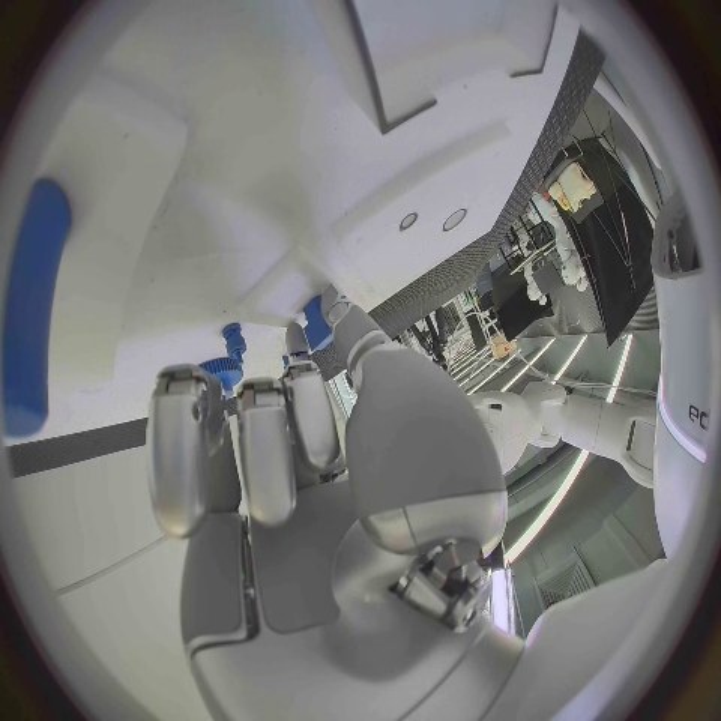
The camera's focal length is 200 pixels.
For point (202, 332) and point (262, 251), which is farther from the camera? point (202, 332)
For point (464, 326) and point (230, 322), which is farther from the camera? point (464, 326)
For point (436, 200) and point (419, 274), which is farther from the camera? point (419, 274)
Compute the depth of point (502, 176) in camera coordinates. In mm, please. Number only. 104
